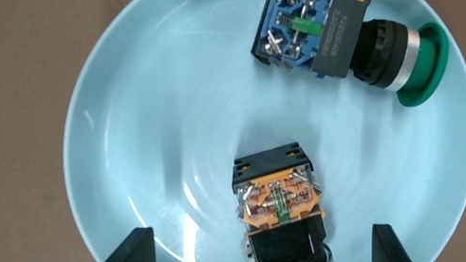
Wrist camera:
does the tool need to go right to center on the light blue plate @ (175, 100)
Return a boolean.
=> False
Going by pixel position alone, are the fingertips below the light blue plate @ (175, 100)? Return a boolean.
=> True.
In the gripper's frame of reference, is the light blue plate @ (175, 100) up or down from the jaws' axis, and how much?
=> Up: 59 millimetres.
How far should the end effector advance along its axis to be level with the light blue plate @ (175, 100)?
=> Approximately 8 millimetres.
